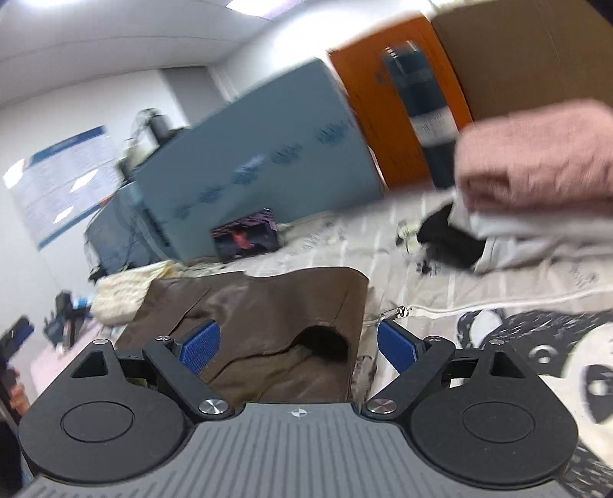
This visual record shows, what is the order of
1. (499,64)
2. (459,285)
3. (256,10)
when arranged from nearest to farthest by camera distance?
(459,285), (499,64), (256,10)

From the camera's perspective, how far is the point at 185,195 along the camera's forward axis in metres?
0.547

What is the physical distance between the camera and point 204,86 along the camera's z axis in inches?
137.20

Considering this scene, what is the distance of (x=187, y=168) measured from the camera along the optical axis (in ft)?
1.698

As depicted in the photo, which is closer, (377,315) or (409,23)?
(377,315)

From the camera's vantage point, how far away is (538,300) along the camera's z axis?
0.483 feet

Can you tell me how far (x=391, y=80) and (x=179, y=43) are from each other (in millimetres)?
3376

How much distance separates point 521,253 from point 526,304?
5.0 cm

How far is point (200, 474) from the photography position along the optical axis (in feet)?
0.122

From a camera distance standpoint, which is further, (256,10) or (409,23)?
(256,10)

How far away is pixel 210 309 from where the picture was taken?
35.7 cm

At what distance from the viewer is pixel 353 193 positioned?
18.79 inches

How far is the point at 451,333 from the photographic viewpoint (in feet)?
0.570

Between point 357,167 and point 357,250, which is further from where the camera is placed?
point 357,167

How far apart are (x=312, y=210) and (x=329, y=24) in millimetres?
3764

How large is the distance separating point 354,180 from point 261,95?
0.216 meters

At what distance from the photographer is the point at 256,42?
10.784 feet

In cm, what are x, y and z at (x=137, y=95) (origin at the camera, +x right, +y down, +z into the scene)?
(-181.4, -181.1, 251.5)

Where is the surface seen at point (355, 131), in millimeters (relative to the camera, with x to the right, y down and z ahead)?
(96, -202, 431)

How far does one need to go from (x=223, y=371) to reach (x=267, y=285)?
4.95 inches

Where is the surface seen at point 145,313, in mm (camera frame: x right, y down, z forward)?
(-271, 105, 454)

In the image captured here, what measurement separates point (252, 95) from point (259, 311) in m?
0.358

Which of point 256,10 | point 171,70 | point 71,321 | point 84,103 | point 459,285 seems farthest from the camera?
point 171,70
